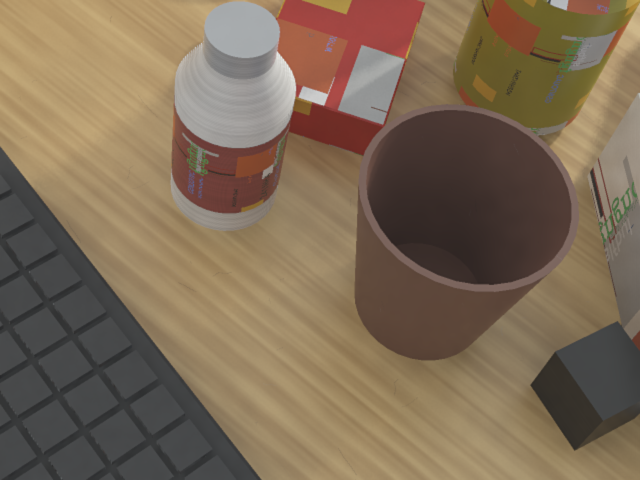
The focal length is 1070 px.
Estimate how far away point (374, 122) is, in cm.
51.7
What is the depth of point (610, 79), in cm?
59.3
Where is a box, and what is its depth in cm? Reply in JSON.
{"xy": [345, 65], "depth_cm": 53.3}
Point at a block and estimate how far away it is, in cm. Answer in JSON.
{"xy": [592, 385], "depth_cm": 45.0}
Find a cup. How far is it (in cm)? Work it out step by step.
Position in the image: (455, 226)
Edge pixels: (355, 301), (536, 136)
Size in the image = √((536 - 355)² + (301 - 136)²) = 245 px
Real size ≈ 10.8 cm
Depth = focal length · real size / size in the image = 1070 · 10.8 / 245 = 47.2 cm
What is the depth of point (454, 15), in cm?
60.2
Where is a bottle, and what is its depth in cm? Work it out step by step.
Position in the image: (231, 119)
Edge pixels: (173, 112), (290, 119)
Size in the image = √((290 - 173)² + (119 - 112)²) = 117 px
Real size ≈ 5.0 cm
Depth = focal length · real size / size in the image = 1070 · 5.0 / 117 = 45.7 cm
